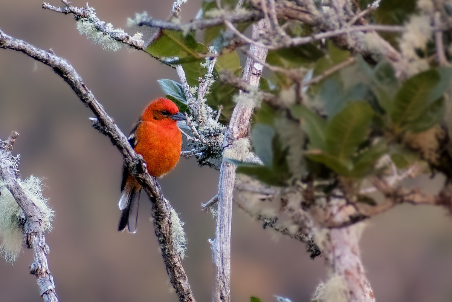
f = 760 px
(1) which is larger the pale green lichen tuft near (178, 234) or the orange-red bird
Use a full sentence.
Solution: Measured along its longest side, the larger of the pale green lichen tuft near (178, 234) and the orange-red bird is the orange-red bird.
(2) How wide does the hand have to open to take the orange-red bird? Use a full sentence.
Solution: From the image, the width of the orange-red bird is estimated at 0.070 metres.
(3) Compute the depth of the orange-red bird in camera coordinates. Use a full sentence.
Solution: Along the camera's viewing axis, the orange-red bird is 0.983 metres out.
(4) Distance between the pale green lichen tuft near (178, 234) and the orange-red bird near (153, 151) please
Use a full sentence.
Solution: Between the pale green lichen tuft near (178, 234) and the orange-red bird near (153, 151), the distance is 0.219 metres.
